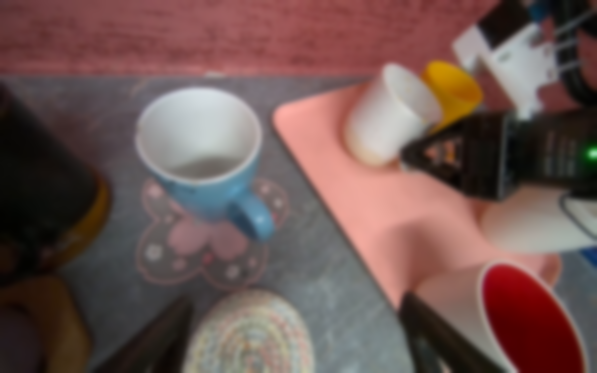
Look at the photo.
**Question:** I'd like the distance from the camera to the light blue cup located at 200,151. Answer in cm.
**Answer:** 19.9 cm

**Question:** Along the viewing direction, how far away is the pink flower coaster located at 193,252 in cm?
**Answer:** 20.5 cm

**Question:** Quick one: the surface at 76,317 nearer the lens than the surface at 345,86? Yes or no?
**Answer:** yes

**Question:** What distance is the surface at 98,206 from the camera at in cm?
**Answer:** 19.9 cm

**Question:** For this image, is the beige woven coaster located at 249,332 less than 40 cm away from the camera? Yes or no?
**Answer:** yes

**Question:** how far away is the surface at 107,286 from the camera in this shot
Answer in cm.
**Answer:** 18.0 cm

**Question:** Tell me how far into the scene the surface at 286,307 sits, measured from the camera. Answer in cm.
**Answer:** 19.5 cm

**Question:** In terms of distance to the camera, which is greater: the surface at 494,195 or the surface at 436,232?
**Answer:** the surface at 436,232

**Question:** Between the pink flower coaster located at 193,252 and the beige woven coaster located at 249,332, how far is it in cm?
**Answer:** 8.6 cm

